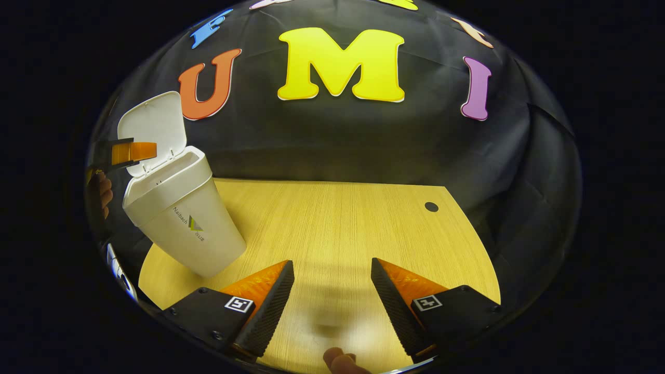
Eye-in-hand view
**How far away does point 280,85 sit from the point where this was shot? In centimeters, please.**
36.1cm.

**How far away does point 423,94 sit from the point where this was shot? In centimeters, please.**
35.0cm.

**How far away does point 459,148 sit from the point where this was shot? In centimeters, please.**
46.3cm.

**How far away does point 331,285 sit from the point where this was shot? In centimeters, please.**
32.0cm.

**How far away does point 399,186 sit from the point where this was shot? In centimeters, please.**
63.8cm.

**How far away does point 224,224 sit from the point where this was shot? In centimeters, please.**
29.9cm.

